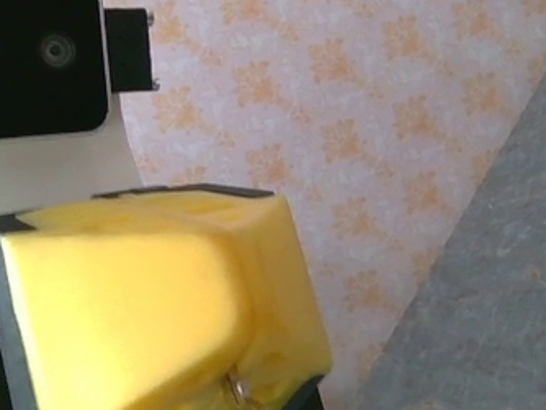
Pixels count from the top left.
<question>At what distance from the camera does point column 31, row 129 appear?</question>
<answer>0.156 m</answer>
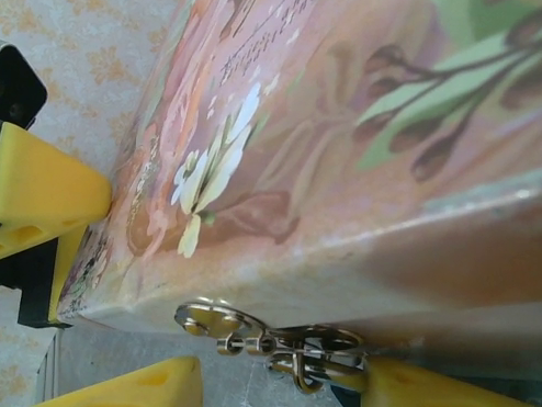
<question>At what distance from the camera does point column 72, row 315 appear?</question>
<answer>0.139 m</answer>
